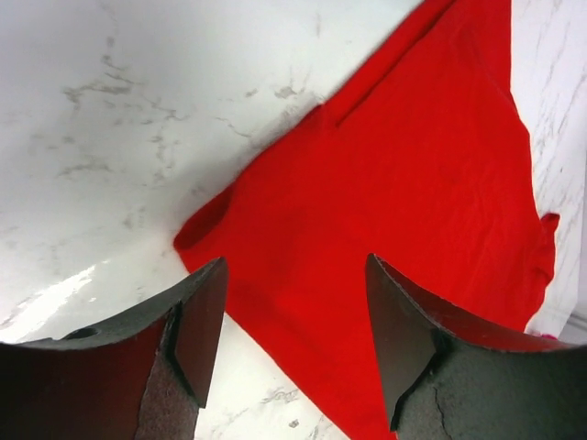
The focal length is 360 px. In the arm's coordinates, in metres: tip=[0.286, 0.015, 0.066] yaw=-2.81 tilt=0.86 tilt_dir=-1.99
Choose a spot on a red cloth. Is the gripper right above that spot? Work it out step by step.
Red cloth: at (406, 170)
Going straight down, the gripper lands at: (230, 233)
Error right in the image ≈ 0.149 m
Error up in the image ≈ 0.021 m
Image right, in the arm's axes = (cos(yaw), sin(yaw)) = (cos(-2.81), sin(-2.81)) = (-0.946, -0.326)
Image up, in the arm's axes = (-sin(yaw), cos(yaw)) = (0.326, -0.946)
Move = error right · image right + error up · image up = 0.149 · (-0.946, -0.326) + 0.021 · (0.326, -0.946) = (-0.134, -0.068) m
Goal = tip + move = (0.286, 0.015) + (-0.134, -0.068) = (0.152, -0.053) m
Distance to move = √((-0.134)² + (-0.068)²) = 0.150 m
Lined up (within 0.02 m)? 0.150 ≥ 0.02, so no
